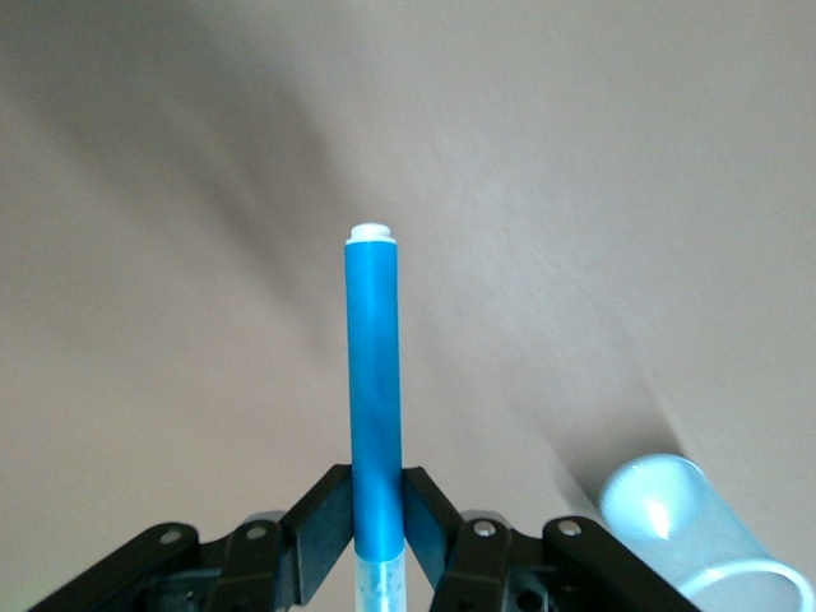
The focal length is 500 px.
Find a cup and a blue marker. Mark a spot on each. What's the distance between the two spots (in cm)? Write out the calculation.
Cup: pixel (695, 528), depth ≈ 30.3 cm
Blue marker: pixel (376, 397), depth ≈ 14.2 cm
Gap across the image ≈ 21.7 cm
Depth gap = 30.3 - 14.2 = 16.1 cm
Straight-line distance = √(gap across the image² + depth gap²) = √(21.7² + 16.1²) = 27.0 cm
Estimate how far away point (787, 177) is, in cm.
28.2
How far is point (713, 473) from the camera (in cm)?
36.1
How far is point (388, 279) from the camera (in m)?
0.144
